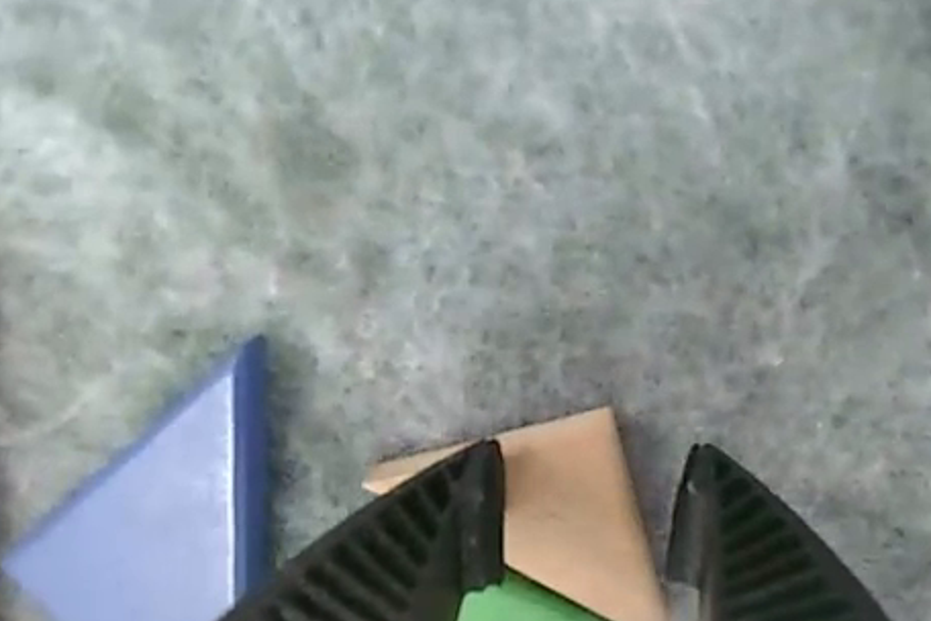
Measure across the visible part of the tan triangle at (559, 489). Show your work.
True span ≈ 2.7 cm
Endpoints: (541, 422), (593, 609)
Span in pixels = √((593 − 541)² + (609 − 422)²) = 194 px
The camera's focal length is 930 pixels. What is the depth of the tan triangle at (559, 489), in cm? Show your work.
Depth = focal length × true span / span in pixels = 930 × 2.7 / 194 = 12.9 cm
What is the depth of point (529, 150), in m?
0.119
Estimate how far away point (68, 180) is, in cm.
12.1
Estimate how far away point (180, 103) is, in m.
0.118
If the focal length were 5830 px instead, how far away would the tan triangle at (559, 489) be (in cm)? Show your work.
Depth = focal length × true span / span in pixels = 5830 × 2.7 / 194 = 81.1 cm
